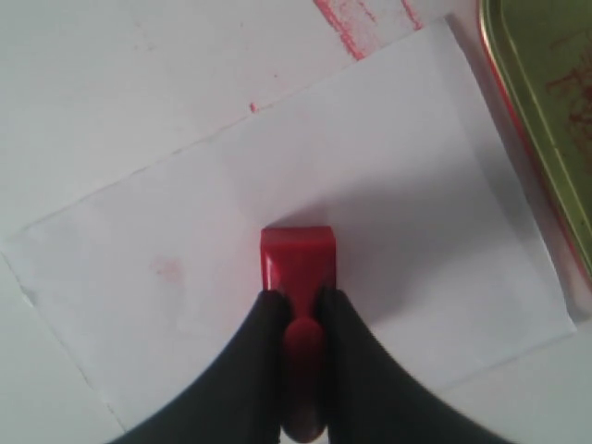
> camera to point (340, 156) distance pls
131 millimetres
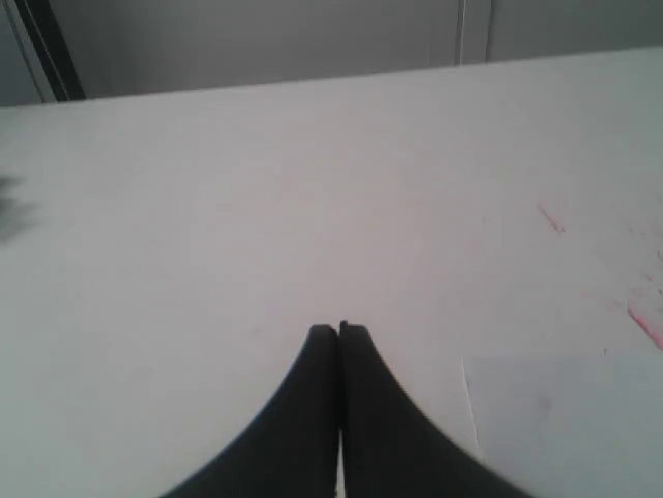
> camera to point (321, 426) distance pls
76 millimetres
